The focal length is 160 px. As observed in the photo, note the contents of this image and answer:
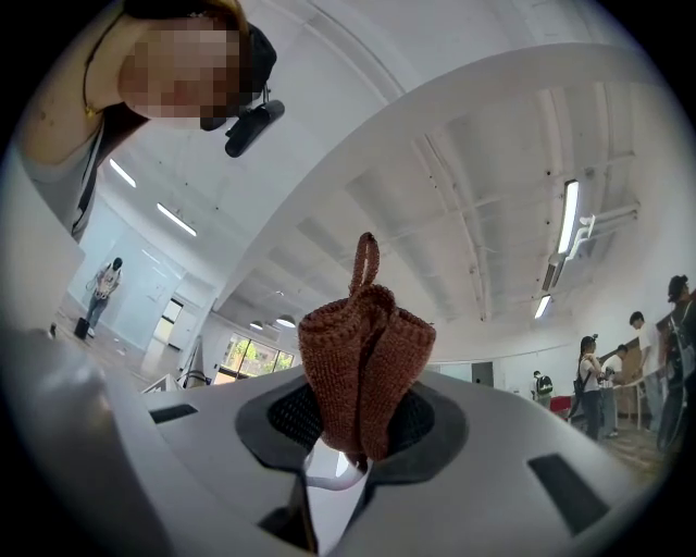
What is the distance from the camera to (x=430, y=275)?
3.767 m

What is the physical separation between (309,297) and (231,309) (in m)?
3.931

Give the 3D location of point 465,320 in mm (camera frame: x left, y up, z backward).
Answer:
(-4285, -1408, -5411)

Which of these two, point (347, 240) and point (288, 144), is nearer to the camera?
point (288, 144)

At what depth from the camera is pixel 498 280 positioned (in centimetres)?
314.6

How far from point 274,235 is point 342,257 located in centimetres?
250.4

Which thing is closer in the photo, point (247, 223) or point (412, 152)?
point (412, 152)

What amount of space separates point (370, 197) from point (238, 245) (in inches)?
160.02

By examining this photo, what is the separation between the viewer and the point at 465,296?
13.403 feet

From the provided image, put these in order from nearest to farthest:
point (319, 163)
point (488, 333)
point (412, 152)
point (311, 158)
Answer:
point (319, 163) → point (412, 152) → point (311, 158) → point (488, 333)

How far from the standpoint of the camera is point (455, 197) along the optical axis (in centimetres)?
201.4

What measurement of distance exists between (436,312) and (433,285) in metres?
1.733

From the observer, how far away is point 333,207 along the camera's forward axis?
2867 mm

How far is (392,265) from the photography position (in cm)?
382.3

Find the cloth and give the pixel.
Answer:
(364, 369)

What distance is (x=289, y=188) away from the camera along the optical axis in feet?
8.879

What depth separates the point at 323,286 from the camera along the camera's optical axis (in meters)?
5.243

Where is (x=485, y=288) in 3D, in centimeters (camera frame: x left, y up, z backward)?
(-340.9, -14.8, -353.8)
